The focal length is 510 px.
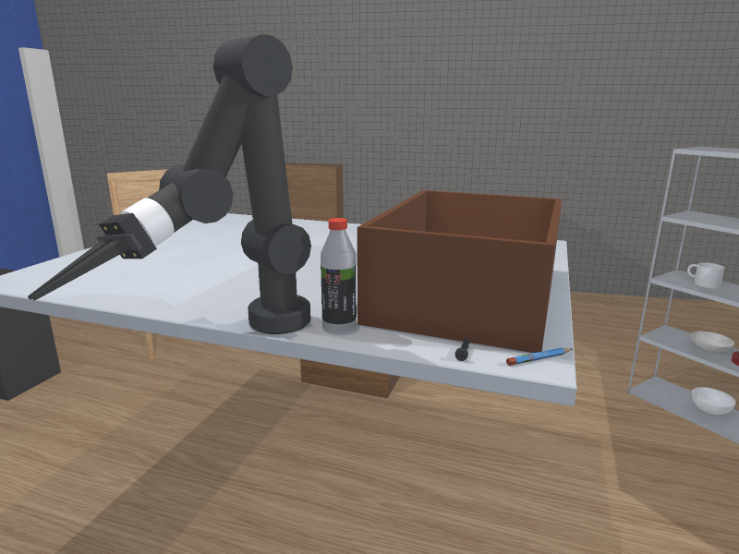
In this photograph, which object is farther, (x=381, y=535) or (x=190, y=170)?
(x=381, y=535)

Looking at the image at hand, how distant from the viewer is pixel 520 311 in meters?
0.769

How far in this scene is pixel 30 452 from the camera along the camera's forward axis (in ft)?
5.998

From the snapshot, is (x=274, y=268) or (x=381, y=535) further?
(x=381, y=535)

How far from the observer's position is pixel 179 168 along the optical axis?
2.545 ft

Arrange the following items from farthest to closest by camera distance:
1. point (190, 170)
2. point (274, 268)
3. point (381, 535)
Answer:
1. point (381, 535)
2. point (274, 268)
3. point (190, 170)

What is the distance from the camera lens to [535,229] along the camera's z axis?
110.2 cm

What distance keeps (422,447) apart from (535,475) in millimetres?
393

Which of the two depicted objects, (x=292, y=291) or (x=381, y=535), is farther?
(x=381, y=535)

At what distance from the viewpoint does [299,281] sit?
42.94 inches

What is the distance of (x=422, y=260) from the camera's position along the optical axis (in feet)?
2.627

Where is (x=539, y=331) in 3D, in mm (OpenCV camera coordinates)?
(253, 82, 768)

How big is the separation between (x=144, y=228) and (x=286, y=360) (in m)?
1.856

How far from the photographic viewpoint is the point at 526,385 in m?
0.708

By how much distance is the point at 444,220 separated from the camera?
1.168 metres

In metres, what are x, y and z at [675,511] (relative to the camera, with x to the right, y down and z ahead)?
(0.938, 0.720, 1.576)

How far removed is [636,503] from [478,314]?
1.236 m

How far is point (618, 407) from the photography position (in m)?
2.116

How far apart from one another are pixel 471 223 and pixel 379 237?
399 millimetres

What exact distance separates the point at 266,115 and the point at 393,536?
124.7cm

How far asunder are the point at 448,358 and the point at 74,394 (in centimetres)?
201.9

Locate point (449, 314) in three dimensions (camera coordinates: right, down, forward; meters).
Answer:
(0.126, 0.059, 0.812)

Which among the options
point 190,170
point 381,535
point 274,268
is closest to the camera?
point 190,170
